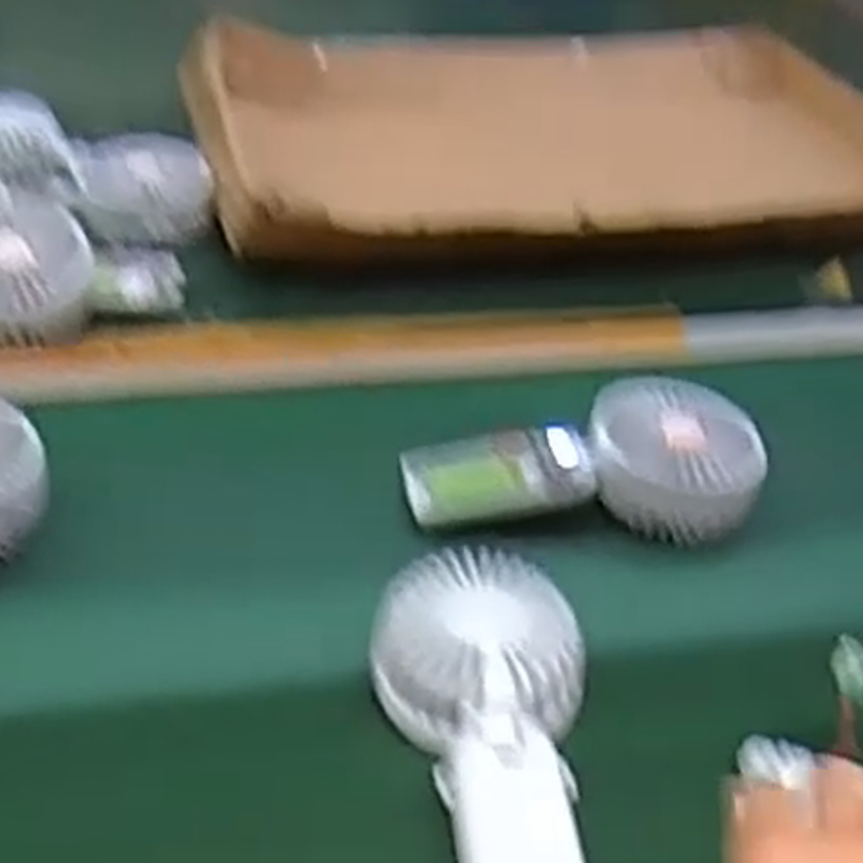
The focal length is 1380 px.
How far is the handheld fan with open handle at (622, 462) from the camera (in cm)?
71.3
